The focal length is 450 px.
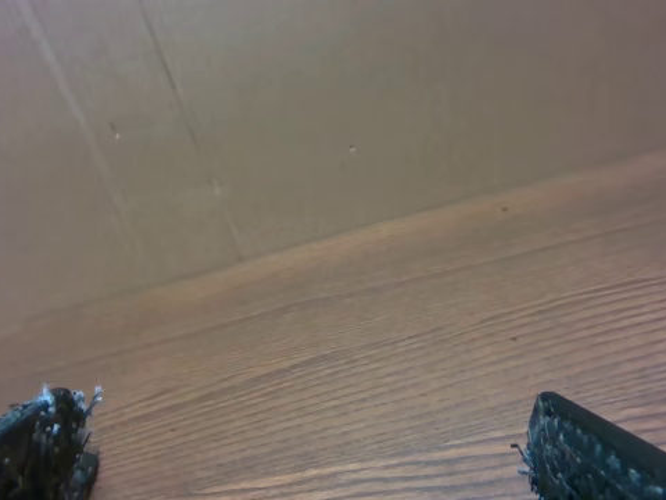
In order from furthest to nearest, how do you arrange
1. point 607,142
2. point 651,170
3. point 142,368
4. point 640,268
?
1. point 607,142
2. point 651,170
3. point 142,368
4. point 640,268

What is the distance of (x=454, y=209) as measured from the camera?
0.595 m

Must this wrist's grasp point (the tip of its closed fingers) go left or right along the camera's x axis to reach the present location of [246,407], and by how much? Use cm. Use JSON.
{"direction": "left", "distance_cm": 6.9}

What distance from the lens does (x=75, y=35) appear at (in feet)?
1.711

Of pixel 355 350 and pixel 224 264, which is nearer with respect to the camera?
pixel 355 350

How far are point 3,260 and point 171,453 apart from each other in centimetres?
49.1

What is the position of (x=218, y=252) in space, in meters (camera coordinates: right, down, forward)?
(-0.166, 0.003, 0.645)

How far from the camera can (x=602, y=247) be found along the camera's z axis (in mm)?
429

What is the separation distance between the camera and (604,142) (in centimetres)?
58.4

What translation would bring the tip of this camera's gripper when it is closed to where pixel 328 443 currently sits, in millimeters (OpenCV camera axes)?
(1, 103, 224)

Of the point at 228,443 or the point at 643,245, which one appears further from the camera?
the point at 643,245

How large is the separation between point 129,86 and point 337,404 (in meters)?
0.459

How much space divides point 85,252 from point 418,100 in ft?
1.680

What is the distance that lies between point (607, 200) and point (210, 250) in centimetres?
50.1

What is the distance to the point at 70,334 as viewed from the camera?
60.5 centimetres

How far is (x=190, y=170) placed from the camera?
1.950 feet

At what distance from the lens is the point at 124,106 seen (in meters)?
0.558

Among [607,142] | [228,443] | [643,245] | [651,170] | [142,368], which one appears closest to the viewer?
[228,443]

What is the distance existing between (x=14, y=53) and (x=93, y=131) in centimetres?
12.4

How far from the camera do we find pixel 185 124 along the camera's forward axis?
56.9cm

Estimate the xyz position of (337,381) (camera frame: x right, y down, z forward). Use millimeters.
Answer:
(4, 109, 374)

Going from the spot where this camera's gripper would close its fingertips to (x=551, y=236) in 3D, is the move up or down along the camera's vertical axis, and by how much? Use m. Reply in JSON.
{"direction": "up", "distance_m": 0.048}

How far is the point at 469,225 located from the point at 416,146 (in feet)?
0.408

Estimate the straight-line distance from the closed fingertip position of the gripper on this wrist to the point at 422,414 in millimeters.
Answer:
249

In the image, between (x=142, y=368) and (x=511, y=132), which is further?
(x=511, y=132)

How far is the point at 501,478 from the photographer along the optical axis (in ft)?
0.865

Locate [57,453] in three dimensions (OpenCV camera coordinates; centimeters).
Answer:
(-5.2, 3.8, 8.2)
